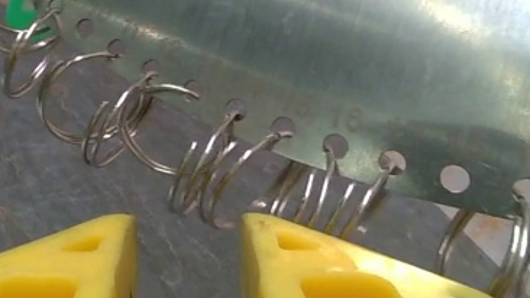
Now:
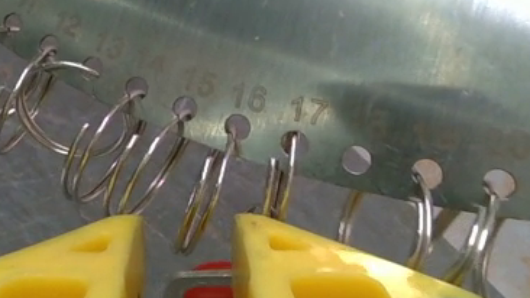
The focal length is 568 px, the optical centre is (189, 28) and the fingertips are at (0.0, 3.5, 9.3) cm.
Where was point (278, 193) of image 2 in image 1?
[369, 210]
